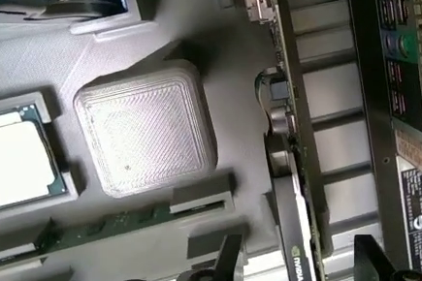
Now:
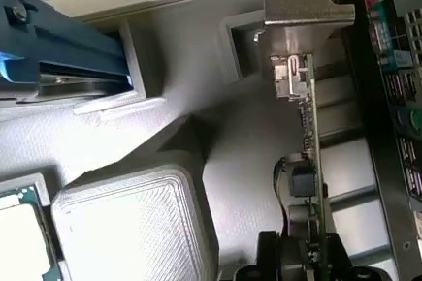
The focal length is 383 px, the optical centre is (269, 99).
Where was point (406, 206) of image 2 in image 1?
[388, 125]
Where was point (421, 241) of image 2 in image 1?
[399, 157]
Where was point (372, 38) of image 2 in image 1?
out of view
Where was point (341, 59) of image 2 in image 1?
out of view
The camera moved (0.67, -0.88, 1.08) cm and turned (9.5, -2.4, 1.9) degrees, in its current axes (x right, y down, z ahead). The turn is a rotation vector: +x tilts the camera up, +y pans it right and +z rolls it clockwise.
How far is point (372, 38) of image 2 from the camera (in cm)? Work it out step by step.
Match in image 1: out of view, so can't triangulate
Depth by eye ≈ 20.4 cm
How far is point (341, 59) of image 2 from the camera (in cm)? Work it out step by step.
Match in image 1: out of view, so can't triangulate
Depth by eye ≈ 22.5 cm
